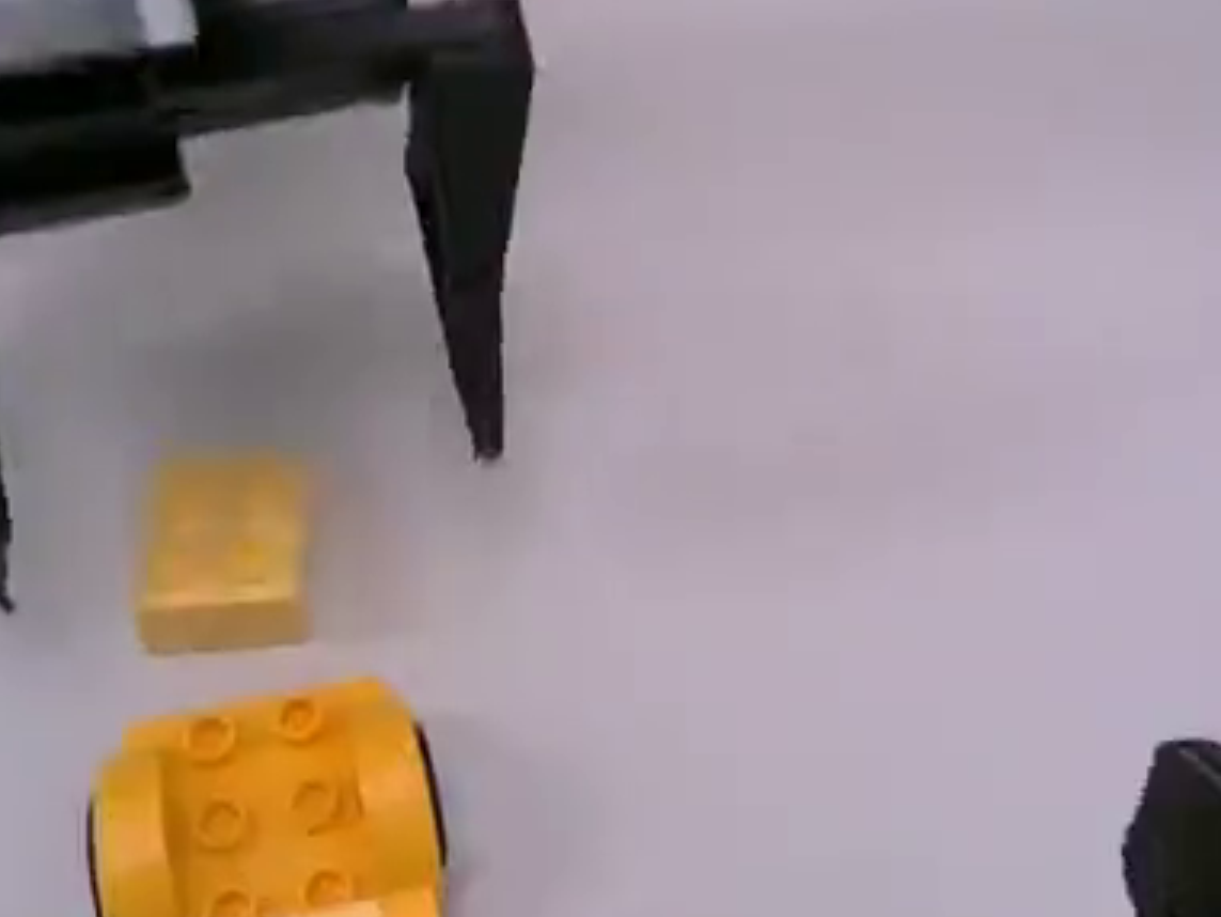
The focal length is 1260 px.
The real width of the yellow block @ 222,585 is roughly 32 mm.
